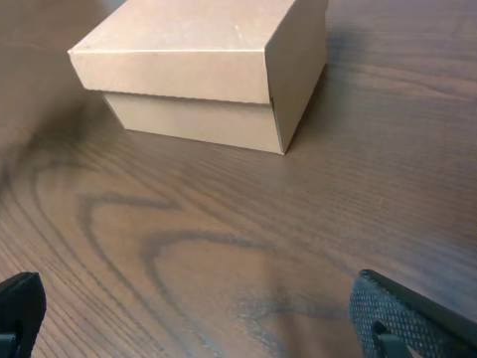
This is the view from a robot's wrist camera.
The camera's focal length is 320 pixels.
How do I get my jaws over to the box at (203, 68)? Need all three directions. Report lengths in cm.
The move that takes the tool tip to the box, in its own frame, is 0.5 cm right, 4.7 cm up and 17.0 cm forward.
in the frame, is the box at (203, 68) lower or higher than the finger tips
The box at (203, 68) is higher in the frame.
